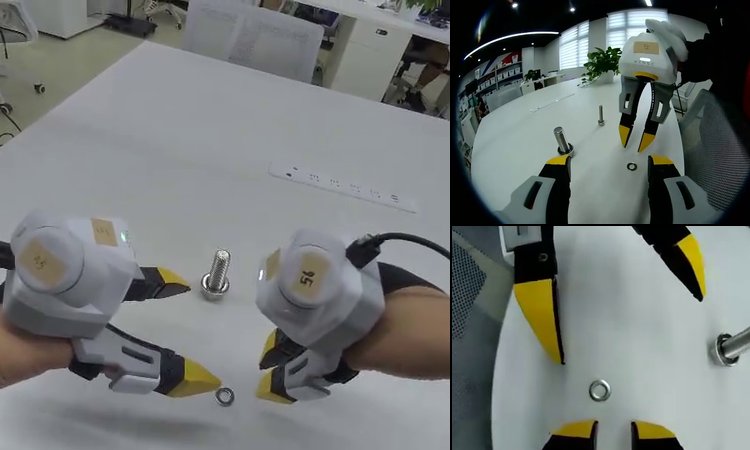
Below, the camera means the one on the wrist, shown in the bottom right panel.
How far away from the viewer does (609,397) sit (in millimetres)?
141

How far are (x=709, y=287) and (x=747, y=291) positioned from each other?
3.35 inches

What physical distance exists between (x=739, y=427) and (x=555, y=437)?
7.53 inches

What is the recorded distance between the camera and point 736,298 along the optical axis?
17.7 cm

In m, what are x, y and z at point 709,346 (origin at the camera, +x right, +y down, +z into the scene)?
(0.115, 0.008, 0.154)

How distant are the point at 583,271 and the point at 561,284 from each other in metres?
0.031

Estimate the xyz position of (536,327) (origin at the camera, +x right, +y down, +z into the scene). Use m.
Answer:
(-0.035, -0.006, 0.086)

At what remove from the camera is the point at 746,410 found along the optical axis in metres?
0.126

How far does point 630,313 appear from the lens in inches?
6.65

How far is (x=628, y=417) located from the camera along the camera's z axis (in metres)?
0.135

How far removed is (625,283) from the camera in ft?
0.597

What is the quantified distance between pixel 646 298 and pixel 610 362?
7.9 cm

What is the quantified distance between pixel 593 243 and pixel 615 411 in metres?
0.208

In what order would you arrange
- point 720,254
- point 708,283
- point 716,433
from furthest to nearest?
point 720,254
point 708,283
point 716,433

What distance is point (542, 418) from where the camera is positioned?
13.6 centimetres

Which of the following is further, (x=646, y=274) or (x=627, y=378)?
(x=646, y=274)

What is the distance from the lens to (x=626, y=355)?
15.4 centimetres

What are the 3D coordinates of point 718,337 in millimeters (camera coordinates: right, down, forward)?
(118, -3, 140)

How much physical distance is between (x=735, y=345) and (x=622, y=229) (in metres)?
0.220

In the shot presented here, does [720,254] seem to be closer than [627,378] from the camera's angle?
No

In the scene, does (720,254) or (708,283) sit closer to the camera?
(708,283)

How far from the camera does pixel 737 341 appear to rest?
0.367 ft

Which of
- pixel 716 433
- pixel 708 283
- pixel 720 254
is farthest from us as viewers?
pixel 720 254
